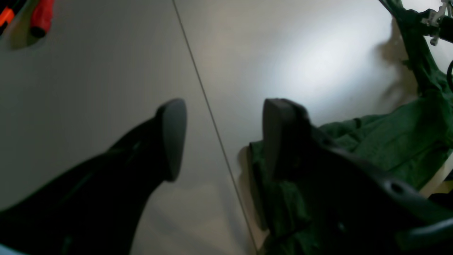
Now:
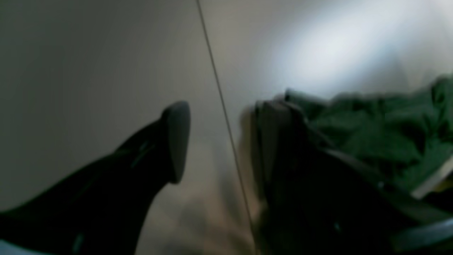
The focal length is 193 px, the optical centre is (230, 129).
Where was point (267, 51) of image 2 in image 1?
[255, 97]
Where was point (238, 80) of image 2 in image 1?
[233, 125]
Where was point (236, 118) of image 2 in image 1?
[235, 158]
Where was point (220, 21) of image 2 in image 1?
[213, 79]
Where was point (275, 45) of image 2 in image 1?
[261, 91]
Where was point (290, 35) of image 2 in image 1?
[273, 80]
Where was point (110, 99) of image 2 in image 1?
hidden
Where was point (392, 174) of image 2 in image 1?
hidden
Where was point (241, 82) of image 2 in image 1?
[235, 126]
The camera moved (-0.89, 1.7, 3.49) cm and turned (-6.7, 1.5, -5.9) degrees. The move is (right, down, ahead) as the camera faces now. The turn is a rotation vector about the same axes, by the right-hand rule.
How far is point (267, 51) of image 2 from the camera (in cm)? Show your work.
In image 1: (255, 97)
Lens distortion: small
Without the rotation = (255, 97) rotated by (6.7, -1.5, 5.9) degrees = (255, 76)
Parallax in y = 76 - 51 = 25 px
Pixels from centre = 76 - 129 = -53 px
Depth = (focal length · move down - pixels from centre · move ahead) / parallax = (193 · 1.7 - (-53) · 3.49) / 25 = (328.1 - (-184.97)) / 25 = 513.07 / 25 = 20.5 cm
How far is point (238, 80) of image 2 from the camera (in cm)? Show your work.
In image 1: (233, 125)
Lens distortion: small
Without the rotation = (233, 125) rotated by (6.7, -1.5, 5.9) degrees = (230, 102)
Parallax in y = 102 - 80 = 22 px
Pixels from centre = 102 - 129 = -27 px
Depth = (focal length · move down - pixels from centre · move ahead) / parallax = (193 · 1.7 - (-27) · 3.49) / 22 = (328.1 - (-94.23)) / 22 = 422.33 / 22 = 19.2 cm
